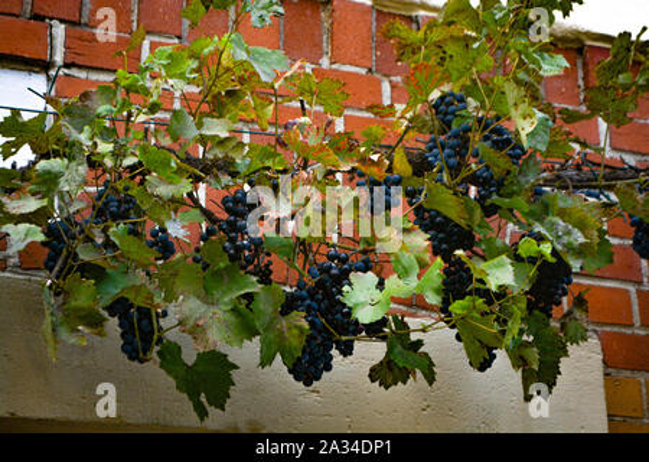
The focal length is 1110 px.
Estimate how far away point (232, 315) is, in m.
1.37
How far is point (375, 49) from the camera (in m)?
1.97
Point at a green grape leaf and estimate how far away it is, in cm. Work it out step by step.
Position in the image: (545, 352)
Opposite edges: (528, 399), (545, 316)
Size in pixels = sqrt((545 - 528)**2 + (399 - 316)**2) = 85 px
Real size ~ 11.6 cm
Distance = focal length * real size / size in pixels = 1110 * 11.6 / 85 = 151.5 cm
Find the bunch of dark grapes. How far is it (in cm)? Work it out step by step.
Position in the image: (326, 315)
Opposite edges: (309, 386), (338, 251)
Size in pixels = sqrt((338 - 309)**2 + (386 - 251)**2) = 138 px
Real size ~ 17.5 cm
Distance = focal length * real size / size in pixels = 1110 * 17.5 / 138 = 140.8 cm
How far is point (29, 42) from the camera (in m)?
1.76
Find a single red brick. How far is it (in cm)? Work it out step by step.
Position in the image: (97, 51)
Opposite edges: (65, 44), (139, 61)
Size in pixels = sqrt((139 - 65)**2 + (61 - 44)**2) = 76 px
Real size ~ 12.2 cm
Distance = focal length * real size / size in pixels = 1110 * 12.2 / 76 = 178.2 cm
